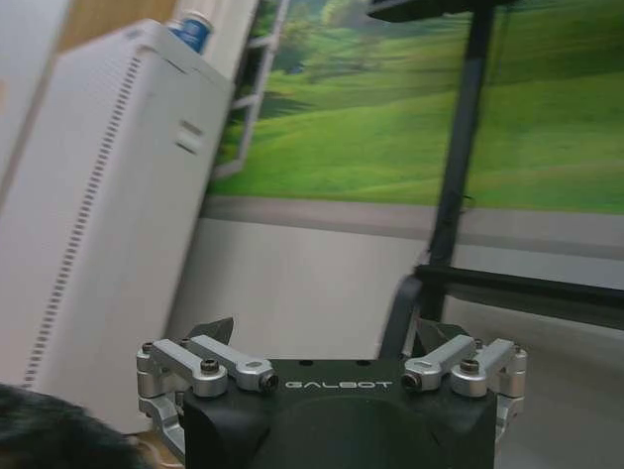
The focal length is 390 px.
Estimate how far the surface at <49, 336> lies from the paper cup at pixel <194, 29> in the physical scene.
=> 84.4cm.
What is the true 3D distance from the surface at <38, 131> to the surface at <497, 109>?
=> 127.2cm.
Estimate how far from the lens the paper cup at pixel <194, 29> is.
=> 104.3cm.
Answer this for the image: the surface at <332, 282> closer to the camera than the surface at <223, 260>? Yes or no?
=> Yes.
